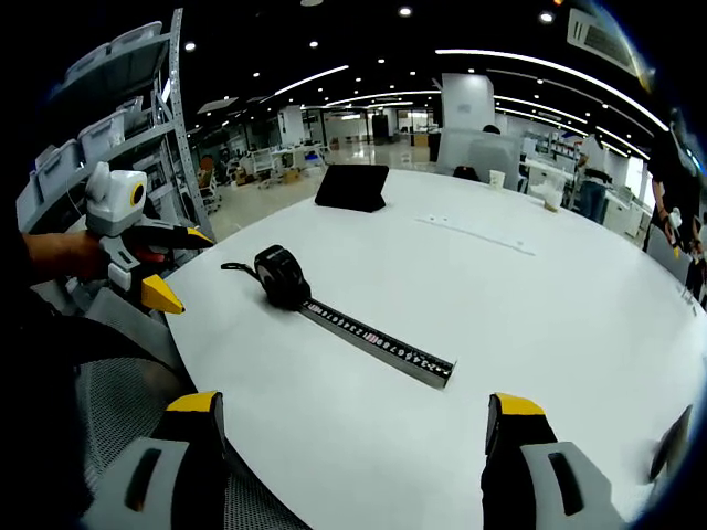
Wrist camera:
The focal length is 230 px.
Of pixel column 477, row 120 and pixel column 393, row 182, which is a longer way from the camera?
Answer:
pixel column 477, row 120
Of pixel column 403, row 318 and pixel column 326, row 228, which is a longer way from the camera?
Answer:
pixel column 326, row 228
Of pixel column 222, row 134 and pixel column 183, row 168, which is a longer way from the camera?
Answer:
pixel column 222, row 134
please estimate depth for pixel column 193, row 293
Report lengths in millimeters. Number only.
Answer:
404
